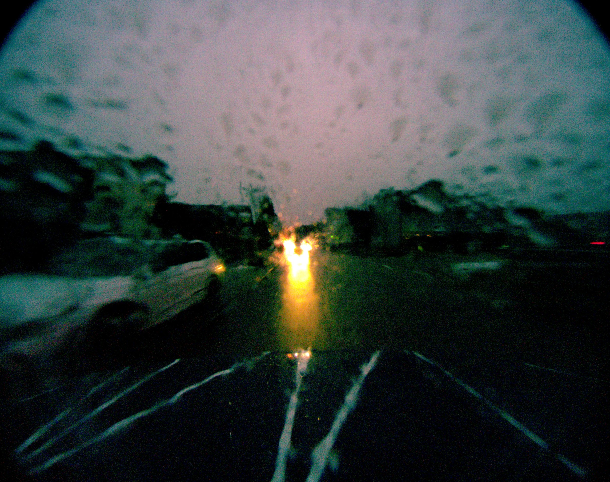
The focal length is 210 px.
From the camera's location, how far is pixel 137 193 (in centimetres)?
2300

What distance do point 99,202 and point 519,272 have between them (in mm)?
27306

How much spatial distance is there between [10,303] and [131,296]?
983 mm

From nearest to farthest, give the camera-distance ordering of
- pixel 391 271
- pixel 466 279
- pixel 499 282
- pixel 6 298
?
pixel 6 298, pixel 499 282, pixel 466 279, pixel 391 271

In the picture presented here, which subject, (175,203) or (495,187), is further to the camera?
(175,203)

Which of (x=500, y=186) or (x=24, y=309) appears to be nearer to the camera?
(x=24, y=309)

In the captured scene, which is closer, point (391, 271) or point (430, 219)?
point (391, 271)

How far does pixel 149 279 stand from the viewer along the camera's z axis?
3171 mm

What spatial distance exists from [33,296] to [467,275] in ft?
35.0

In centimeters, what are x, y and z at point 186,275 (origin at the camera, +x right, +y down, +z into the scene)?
(-231, 62, 412)

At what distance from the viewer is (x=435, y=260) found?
1516cm

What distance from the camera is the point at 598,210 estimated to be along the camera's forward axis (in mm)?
56603

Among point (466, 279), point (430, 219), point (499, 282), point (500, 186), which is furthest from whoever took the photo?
point (430, 219)

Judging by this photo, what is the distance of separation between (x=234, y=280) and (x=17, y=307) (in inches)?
277

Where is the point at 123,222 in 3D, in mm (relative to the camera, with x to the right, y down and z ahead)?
(-11386, -1323, 13337)

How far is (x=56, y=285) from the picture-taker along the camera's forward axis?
2.33 meters

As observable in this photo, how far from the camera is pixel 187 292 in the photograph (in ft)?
13.4

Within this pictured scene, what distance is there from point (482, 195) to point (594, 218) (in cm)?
4060

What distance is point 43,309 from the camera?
2.21 meters

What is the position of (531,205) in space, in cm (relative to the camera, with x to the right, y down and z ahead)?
(1095, -182, 1039)

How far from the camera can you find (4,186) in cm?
844

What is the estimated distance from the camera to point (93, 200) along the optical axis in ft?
58.6

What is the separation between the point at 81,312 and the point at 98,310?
0.14 m
